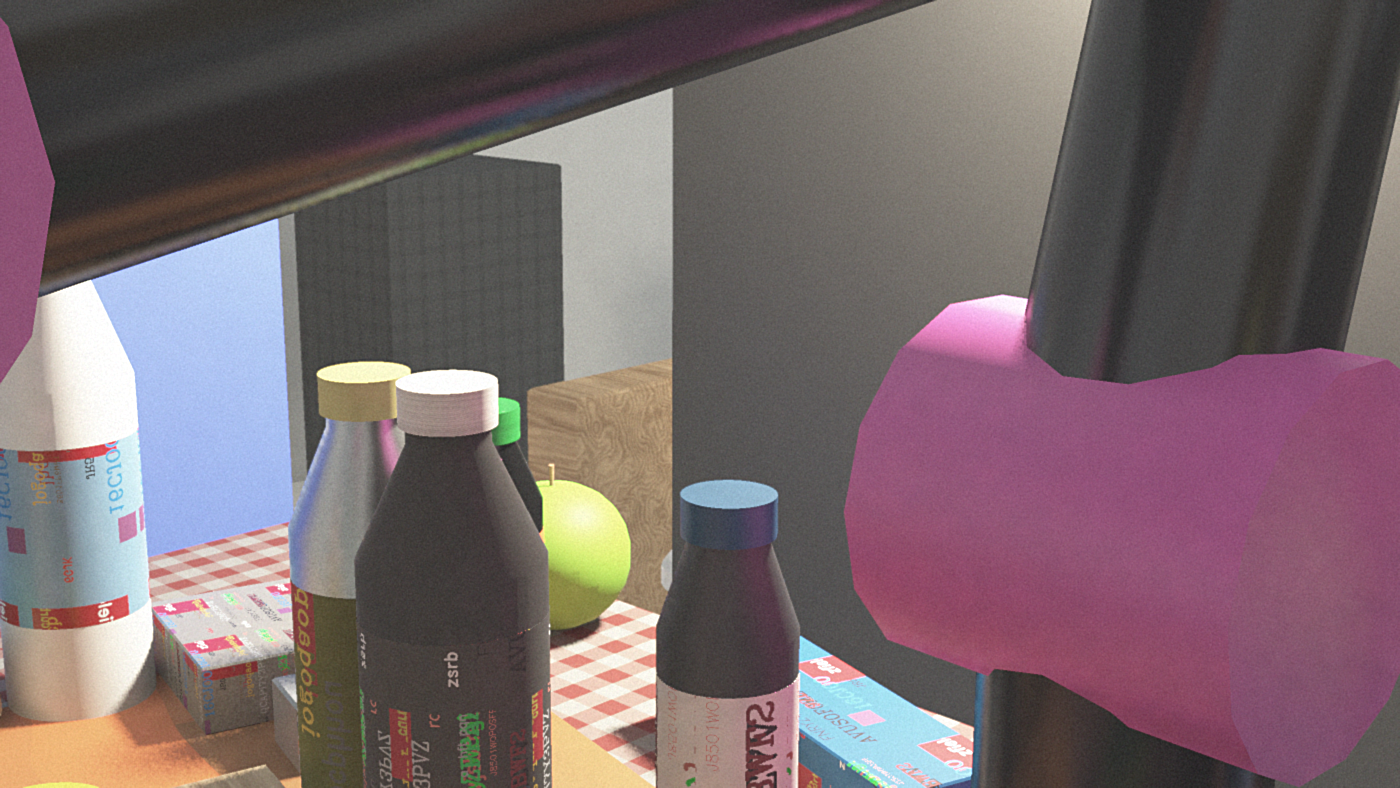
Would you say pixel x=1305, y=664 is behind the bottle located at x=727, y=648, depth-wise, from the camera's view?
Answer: no
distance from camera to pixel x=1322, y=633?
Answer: 418mm
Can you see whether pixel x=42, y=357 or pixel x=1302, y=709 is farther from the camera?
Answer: pixel x=42, y=357
